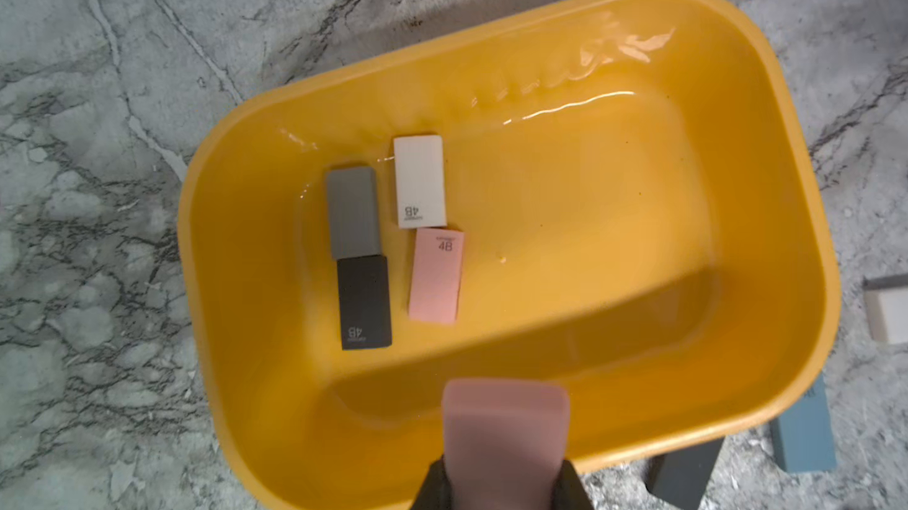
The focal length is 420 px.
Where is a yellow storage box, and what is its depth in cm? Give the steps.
Position in the image: (801, 173)
Opposite edges: (197, 341), (812, 173)
Apparent size = √((812 - 197)² + (341 - 173)²) = 638 px
Physical size ≈ 23.9 cm
Distance = focal length × physical size / apparent size = 420 × 23.9 / 638 = 15.7 cm
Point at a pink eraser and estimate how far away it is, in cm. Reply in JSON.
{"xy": [503, 445], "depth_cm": 8.0}
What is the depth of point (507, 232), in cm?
21.7
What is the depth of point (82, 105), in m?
0.239
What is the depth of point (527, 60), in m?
0.183
